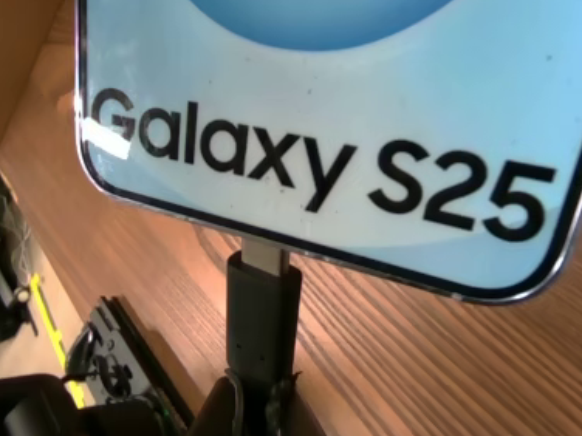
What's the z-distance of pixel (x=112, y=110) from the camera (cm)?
Approx. 7.4 centimeters.

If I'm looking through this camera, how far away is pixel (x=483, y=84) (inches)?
Approx. 2.1 inches.

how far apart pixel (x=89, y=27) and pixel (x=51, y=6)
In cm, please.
Approx. 73.0 centimeters.

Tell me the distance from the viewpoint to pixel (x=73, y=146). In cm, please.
Approx. 59.8 centimeters.

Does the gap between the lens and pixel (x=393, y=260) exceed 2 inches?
Yes.

